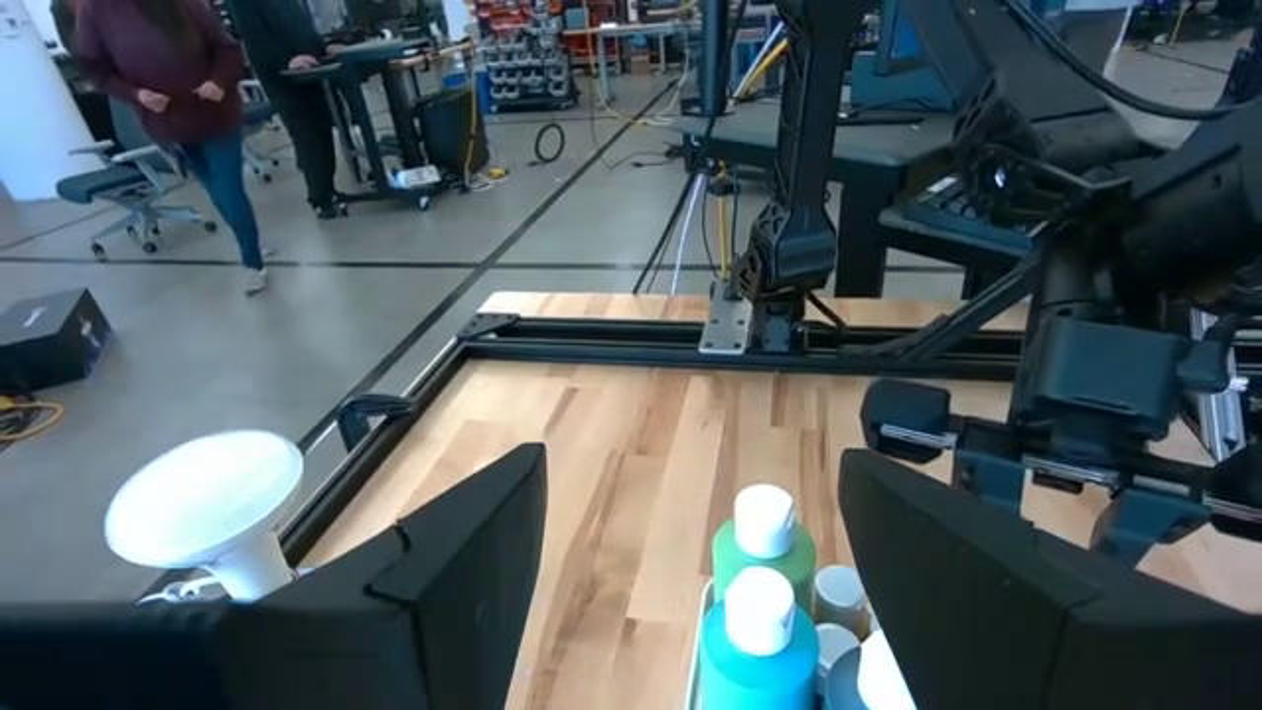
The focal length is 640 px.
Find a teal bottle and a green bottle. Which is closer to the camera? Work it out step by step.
Teal bottle: at (760, 641), depth ≈ 24.8 cm
Green bottle: at (760, 539), depth ≈ 28.9 cm
Comparison: 24.8 < 28.9
Closer to the camera: teal bottle
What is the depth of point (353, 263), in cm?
339.4
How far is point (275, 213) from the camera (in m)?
4.230
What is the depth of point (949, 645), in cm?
7.6
